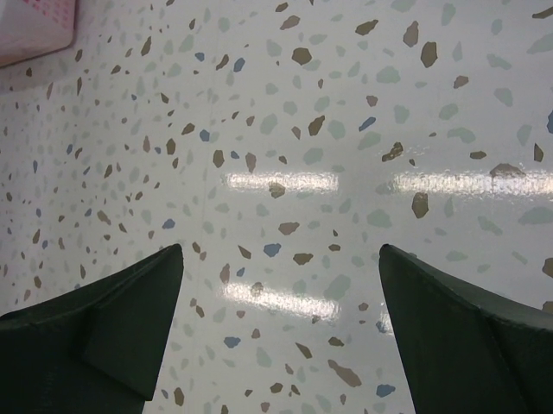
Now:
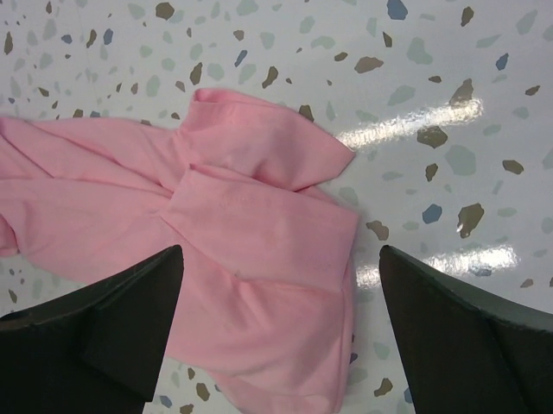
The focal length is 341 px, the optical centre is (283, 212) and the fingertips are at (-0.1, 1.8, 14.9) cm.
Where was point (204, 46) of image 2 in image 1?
[332, 101]
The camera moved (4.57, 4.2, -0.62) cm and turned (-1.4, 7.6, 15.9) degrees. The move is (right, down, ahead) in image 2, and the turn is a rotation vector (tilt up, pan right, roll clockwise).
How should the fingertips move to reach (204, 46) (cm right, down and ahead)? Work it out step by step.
In image 1: (332, 101)
Lens distortion: small
Without the rotation = (332, 101) rotated by (1.4, -7.6, -15.9) degrees = (254, 89)
Parallax in x = 254 - 204 = 50 px
Pixels from centre = 254 - 283 = -29 px
Depth = (focal length * move right - pixels from centre * move ahead) / parallax = (341 * 4.57 - (-29) * (-0.62)) / 50 = (1558.37 - 17.98) / 50 = 1540.39 / 50 = 30.8 cm
Right of the camera ~ -7.2 cm
Down from the camera ~ -15.2 cm
From the fingertips = (right, down, depth) - fingertips = (-7.2, -15.2, 30.8) - (-0.1, 1.8, 14.9) = (-7.1, -17.0, 15.9) cm
Between the fingers? no
